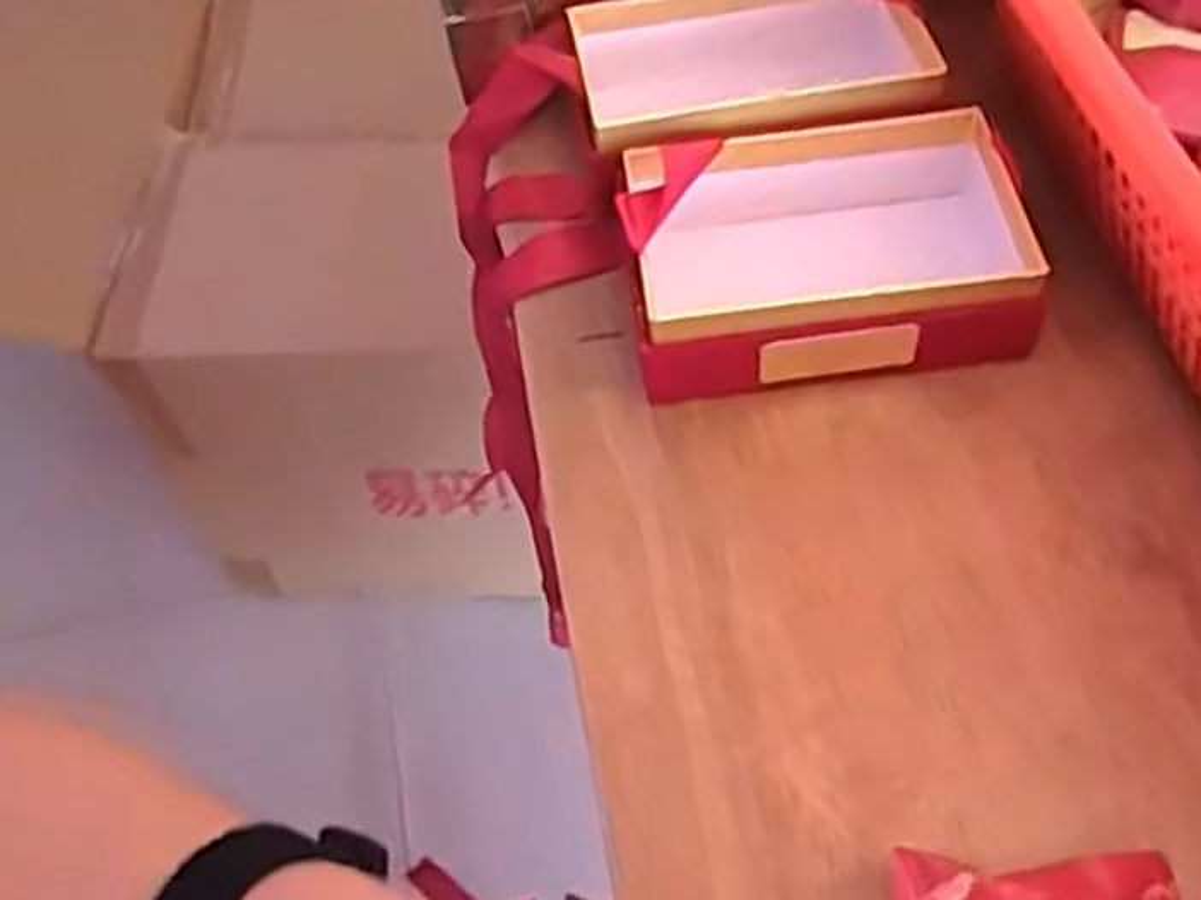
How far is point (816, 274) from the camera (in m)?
0.45
